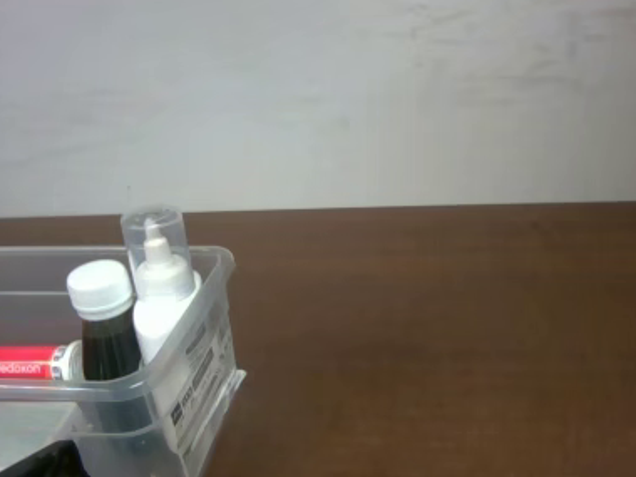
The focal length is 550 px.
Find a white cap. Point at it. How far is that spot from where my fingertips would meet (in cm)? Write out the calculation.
Where the fingertips would meet: pixel (343, 470), depth ≈ 9.5 cm
White cap: pixel (99, 280), depth ≈ 27.3 cm
Ahead = object depth - fingertip depth = 27.3 - 9.5 = 17.8 cm
Right of the fingertips ≈ -12.4 cm
Down from the fingertips ≈ -3.0 cm
Total distance = sqrt(ahead^2 + right^2 + down^2) = sqrt(17.8^2 + (-12.4)^2 + (-3.0)^2) = 21.9 cm
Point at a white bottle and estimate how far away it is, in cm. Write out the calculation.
Position in the image: (166, 278)
Edges: (138, 290), (197, 293)
Size in pixels = sqrt((197 - 138)^2 + (293 - 290)^2) = 59 px
True size ≈ 2.9 cm
Depth = focal length * true size / size in pixels = 550 * 2.9 / 59 = 27.0 cm
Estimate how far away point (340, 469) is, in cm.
30.2
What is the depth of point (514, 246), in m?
0.51
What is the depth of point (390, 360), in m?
0.38
